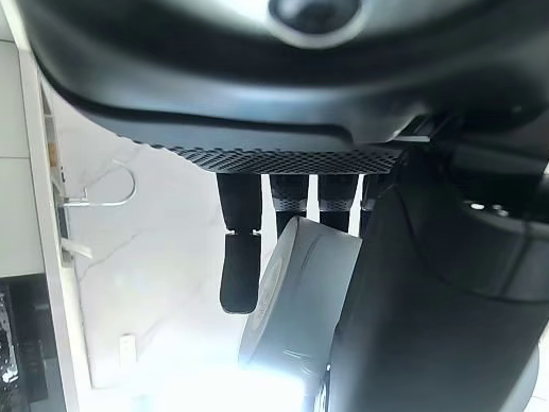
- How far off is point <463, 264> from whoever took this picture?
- 54mm
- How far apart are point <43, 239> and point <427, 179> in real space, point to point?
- 1368mm
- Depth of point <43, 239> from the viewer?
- 1170mm
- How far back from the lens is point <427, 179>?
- 58mm
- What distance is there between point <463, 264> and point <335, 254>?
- 58mm
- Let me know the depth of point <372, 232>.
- 70mm
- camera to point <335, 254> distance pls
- 110mm
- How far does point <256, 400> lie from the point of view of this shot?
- 95mm
